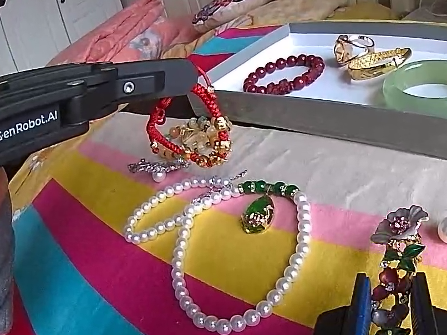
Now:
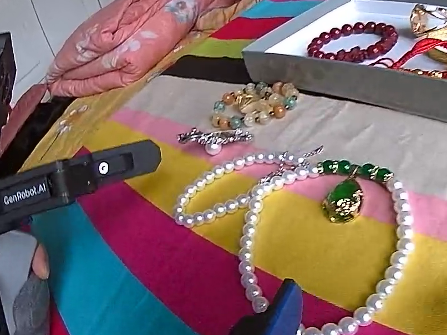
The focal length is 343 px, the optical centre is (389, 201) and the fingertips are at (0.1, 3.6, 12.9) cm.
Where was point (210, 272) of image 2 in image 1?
[150, 280]
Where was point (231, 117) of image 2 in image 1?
[175, 148]
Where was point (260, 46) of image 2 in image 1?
[203, 83]
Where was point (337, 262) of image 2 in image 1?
[248, 265]
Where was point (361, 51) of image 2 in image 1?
[288, 83]
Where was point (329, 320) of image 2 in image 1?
[236, 313]
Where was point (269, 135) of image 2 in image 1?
[204, 162]
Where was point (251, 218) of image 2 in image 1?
[183, 232]
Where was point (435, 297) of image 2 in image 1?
[326, 291]
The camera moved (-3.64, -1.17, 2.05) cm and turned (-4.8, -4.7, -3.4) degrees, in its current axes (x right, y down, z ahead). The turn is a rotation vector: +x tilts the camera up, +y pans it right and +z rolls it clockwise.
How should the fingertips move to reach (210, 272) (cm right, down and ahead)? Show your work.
Same point in image 1: (150, 280)
Lens distortion: too large to triangulate
Estimated depth ≈ 15.0 cm
Right of the camera ≈ -8.8 cm
Down from the camera ≈ 3.5 cm
From the fingertips = (right, down, depth) - fingertips = (-8.8, 3.5, 15.0) - (0.1, 3.6, 12.9) = (-8.9, -0.1, 2.1) cm
Between the fingers? no
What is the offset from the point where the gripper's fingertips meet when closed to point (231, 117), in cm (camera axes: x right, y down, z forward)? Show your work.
Same point in image 1: (175, 148)
Lens distortion: too large to triangulate
Estimated depth ≈ 22.0 cm
Right of the camera ≈ -11.2 cm
Down from the camera ≈ -6.0 cm
From the fingertips = (right, down, depth) - fingertips = (-11.2, -6.0, 22.0) - (0.1, 3.6, 12.9) = (-11.3, -9.6, 9.1) cm
Between the fingers? no
